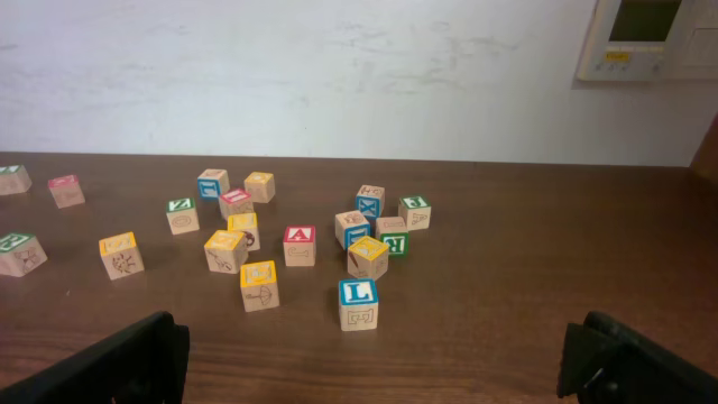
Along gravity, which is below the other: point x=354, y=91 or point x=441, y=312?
point x=441, y=312
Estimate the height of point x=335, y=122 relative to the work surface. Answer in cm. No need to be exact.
6
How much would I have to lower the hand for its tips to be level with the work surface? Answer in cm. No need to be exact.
17
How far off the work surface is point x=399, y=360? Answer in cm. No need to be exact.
0
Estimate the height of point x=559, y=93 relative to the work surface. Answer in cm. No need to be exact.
12
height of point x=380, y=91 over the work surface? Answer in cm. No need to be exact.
12
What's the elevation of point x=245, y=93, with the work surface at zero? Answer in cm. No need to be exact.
11
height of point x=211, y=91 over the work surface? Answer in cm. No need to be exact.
11
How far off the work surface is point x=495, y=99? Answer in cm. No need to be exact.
11
